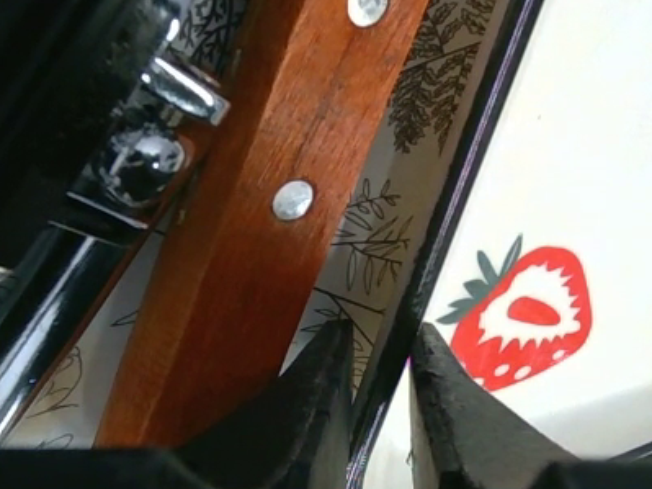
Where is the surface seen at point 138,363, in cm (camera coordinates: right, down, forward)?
(-2.9, 1.9, 11.4)

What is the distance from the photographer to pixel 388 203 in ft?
0.450

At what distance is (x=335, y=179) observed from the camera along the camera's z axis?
10.7cm

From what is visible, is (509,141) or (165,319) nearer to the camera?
(165,319)

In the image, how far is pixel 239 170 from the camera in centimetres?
9.8

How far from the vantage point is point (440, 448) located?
0.268 feet

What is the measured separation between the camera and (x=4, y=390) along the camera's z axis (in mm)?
107

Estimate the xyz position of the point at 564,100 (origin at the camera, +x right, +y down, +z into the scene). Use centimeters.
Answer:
(5.0, -3.0, 14.2)

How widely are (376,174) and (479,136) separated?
0.021 m

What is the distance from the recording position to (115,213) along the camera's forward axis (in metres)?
0.071

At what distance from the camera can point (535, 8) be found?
0.405 ft

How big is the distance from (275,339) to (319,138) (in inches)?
1.37

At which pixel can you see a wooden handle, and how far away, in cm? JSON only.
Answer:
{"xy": [296, 125], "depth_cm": 9.9}

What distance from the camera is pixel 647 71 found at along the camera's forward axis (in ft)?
0.494

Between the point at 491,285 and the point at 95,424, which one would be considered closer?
the point at 95,424

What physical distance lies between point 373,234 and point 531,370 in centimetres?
8.1

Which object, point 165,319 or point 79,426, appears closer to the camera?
point 165,319
